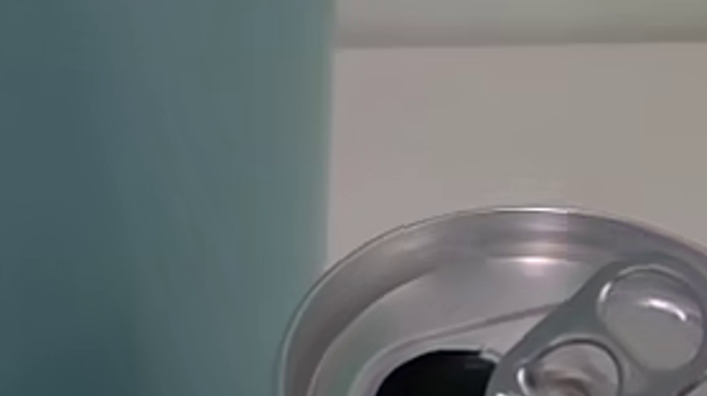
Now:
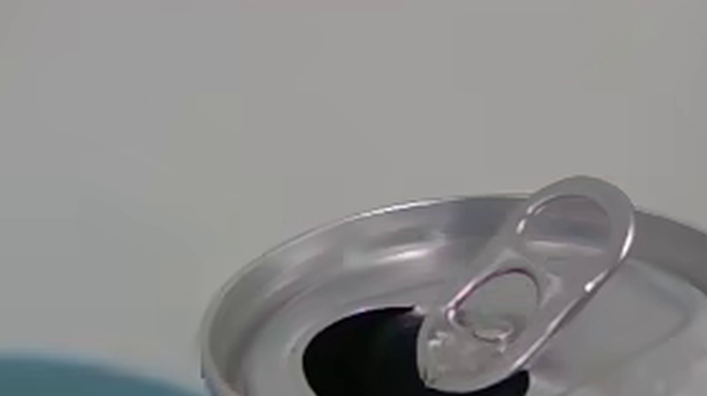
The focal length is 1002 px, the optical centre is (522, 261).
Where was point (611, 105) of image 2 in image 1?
out of view
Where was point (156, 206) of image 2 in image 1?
out of view
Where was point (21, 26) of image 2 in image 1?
out of view
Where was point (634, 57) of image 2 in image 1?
out of view
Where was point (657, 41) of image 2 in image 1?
out of view
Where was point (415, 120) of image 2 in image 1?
out of view
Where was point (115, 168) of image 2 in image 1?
out of view
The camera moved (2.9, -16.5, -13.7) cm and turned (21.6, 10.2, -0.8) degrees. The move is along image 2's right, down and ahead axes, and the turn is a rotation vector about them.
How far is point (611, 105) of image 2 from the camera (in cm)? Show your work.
In image 1: out of view, so can't triangulate
Depth ~ 46.8 cm
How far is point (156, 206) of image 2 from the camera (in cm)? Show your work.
In image 1: out of view, so can't triangulate
Depth ~ 40.3 cm
